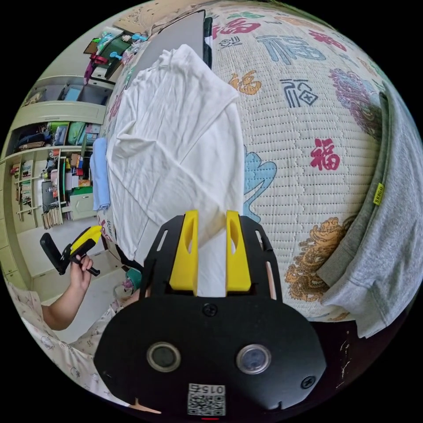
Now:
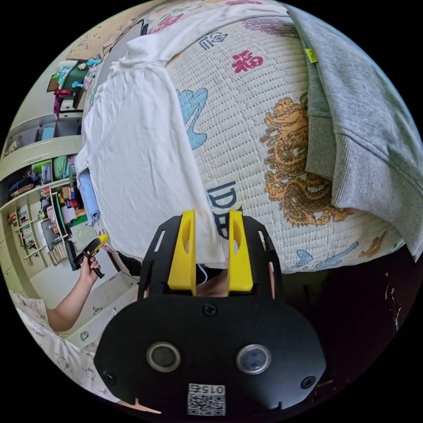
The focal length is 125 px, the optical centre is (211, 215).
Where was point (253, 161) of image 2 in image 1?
[287, 254]
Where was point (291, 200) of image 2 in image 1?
[298, 285]
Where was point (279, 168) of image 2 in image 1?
[301, 265]
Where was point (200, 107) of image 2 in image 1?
[263, 186]
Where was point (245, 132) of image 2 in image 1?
[292, 233]
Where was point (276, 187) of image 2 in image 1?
[292, 275]
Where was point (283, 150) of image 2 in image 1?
[310, 255]
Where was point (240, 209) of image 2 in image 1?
hidden
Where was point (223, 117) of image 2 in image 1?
[281, 211]
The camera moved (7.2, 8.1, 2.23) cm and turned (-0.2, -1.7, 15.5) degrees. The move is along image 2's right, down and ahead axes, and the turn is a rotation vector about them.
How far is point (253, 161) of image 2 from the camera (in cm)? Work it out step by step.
Same point in image 1: (287, 254)
Lens distortion: too large to triangulate
Depth ~ 12.1 cm
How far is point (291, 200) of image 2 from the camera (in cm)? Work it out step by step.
Same point in image 1: (298, 285)
Lens distortion: too large to triangulate
Depth ~ 11.7 cm
